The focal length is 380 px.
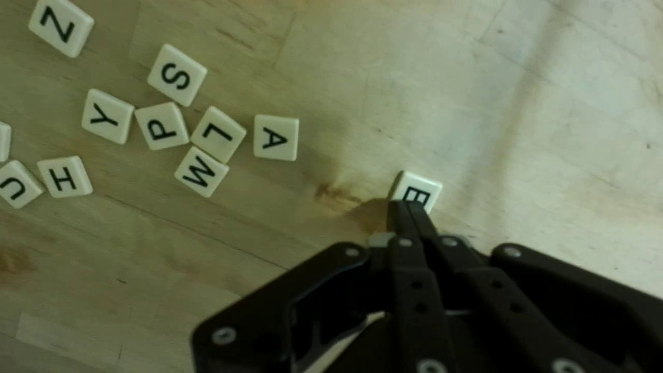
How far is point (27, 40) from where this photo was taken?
0.156 m

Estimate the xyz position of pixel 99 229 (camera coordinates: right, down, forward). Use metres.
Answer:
(-0.118, 0.021, 0.191)

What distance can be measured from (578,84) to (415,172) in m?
0.074

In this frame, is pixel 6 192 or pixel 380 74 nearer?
pixel 380 74

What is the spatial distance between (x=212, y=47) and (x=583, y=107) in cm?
15.4

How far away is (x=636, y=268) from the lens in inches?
7.38

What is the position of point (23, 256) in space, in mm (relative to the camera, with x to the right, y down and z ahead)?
(-164, 36, 200)

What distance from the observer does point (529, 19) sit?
0.475ft

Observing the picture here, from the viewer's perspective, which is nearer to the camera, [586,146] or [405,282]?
[405,282]

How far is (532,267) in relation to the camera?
0.366 ft

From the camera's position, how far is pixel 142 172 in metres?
0.178

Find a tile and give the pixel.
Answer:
(276, 138)

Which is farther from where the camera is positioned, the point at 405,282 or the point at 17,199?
the point at 17,199

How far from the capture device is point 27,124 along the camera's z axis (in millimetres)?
170

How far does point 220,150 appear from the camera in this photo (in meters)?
0.168

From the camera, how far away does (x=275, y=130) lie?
16.3cm

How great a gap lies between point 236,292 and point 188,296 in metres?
0.027

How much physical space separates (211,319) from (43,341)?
0.672 feet
